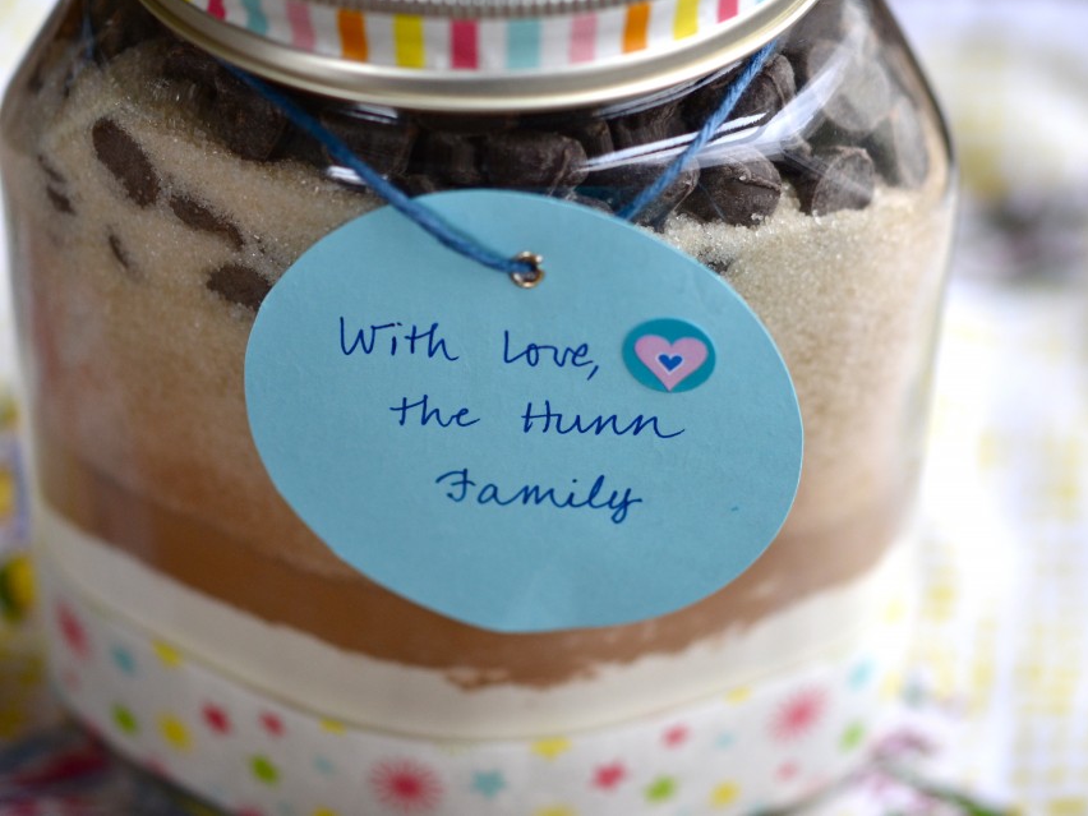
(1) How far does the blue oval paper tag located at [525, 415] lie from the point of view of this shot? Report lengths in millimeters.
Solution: 262 millimeters
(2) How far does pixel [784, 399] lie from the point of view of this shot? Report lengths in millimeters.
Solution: 266 millimeters
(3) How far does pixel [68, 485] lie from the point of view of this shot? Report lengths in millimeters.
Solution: 302 millimeters
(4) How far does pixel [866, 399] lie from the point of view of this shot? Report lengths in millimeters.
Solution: 286 millimeters
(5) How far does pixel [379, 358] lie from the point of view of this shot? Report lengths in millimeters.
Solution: 259 millimeters
